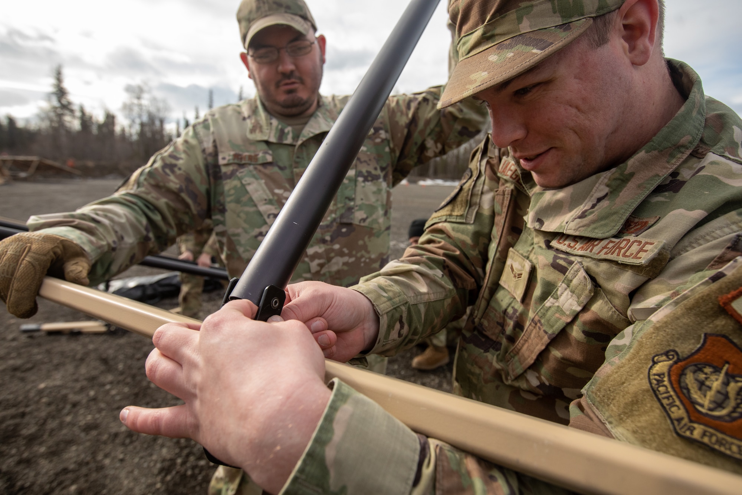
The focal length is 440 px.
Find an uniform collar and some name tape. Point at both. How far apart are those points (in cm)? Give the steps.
Uniform collar: pixel (623, 180), depth ≈ 42.6 cm
Name tape: pixel (610, 247), depth ≈ 40.2 cm
Gap in the image plane ≈ 7.1 cm
Depth gap = 42.6 - 40.2 = 2.4 cm
Total distance = sqrt(gap in the image plane^2 + depth gap^2) = sqrt(7.1^2 + 2.4^2) = 7.5 cm
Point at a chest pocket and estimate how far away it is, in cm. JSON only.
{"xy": [550, 319], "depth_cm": 44.7}
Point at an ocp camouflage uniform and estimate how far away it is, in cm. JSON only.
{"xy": [258, 187], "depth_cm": 86.6}
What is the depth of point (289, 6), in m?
0.841
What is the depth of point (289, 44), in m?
0.856
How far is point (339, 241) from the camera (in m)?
0.891
